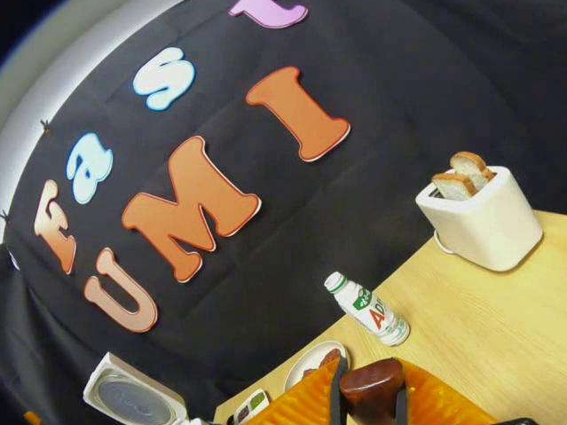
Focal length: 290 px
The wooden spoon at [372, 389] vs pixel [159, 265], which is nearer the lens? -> The wooden spoon at [372, 389]
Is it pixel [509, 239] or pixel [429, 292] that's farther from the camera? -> Pixel [429, 292]
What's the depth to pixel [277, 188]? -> 0.801 m
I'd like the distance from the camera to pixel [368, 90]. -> 0.757 m
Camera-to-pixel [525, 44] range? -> 0.432 m
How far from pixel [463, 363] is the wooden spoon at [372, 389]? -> 0.300 m
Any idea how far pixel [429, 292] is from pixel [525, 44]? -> 0.805 m
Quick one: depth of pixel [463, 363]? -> 0.268 m
